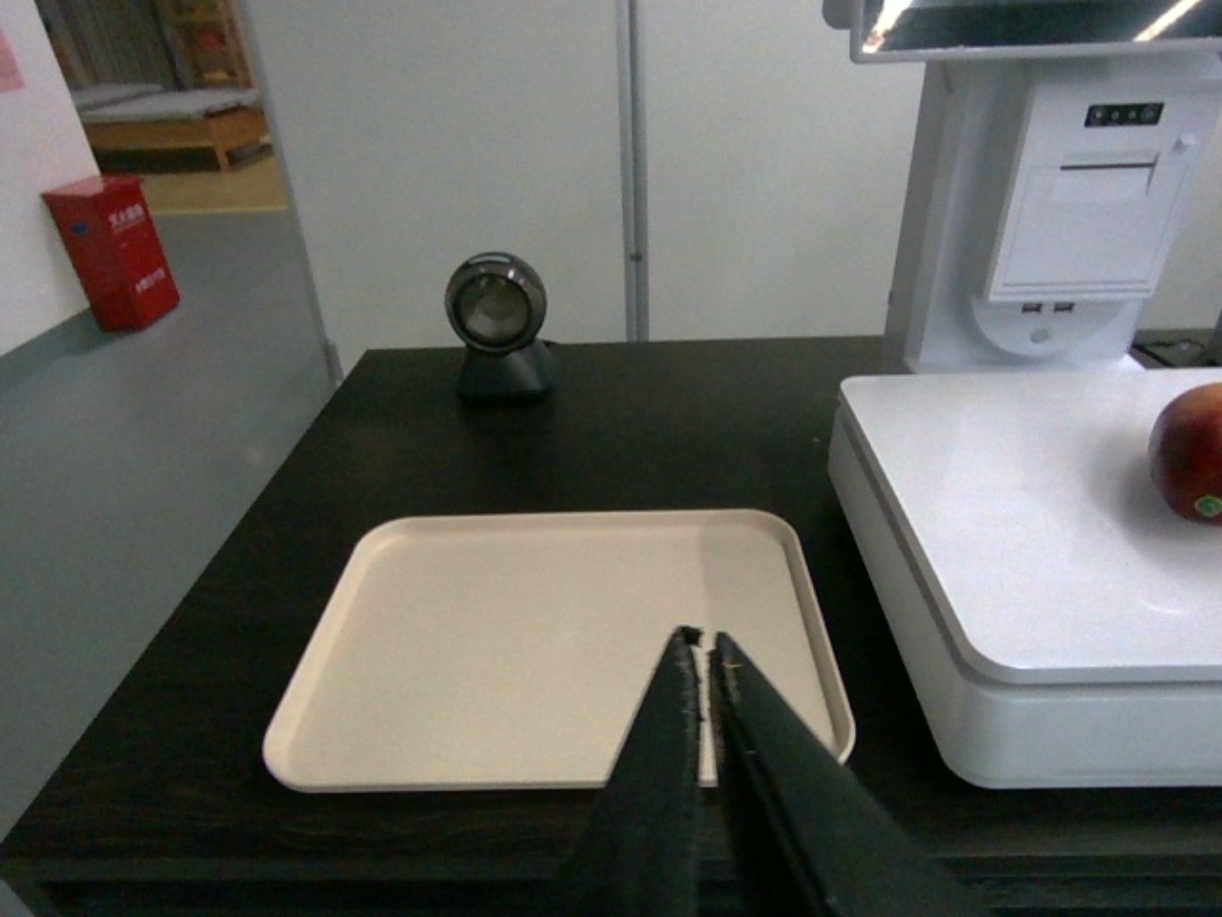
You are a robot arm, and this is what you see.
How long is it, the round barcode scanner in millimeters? 131 millimeters
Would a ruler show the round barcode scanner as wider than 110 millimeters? no
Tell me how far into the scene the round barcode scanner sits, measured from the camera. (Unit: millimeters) 679 millimeters
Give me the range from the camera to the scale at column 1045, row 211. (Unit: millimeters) 522 millimeters
